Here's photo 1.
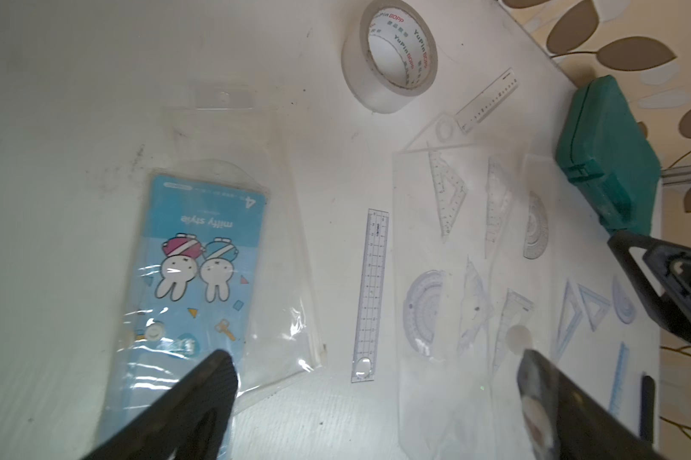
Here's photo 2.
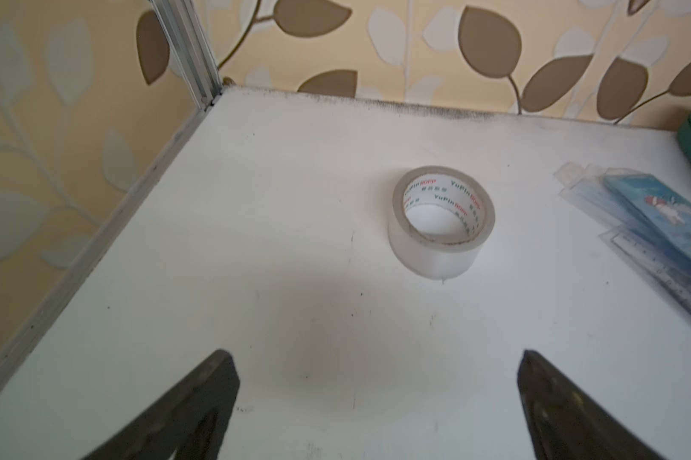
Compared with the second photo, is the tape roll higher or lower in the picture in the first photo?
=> higher
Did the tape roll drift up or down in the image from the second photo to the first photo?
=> up
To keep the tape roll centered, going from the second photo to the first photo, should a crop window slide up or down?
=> up
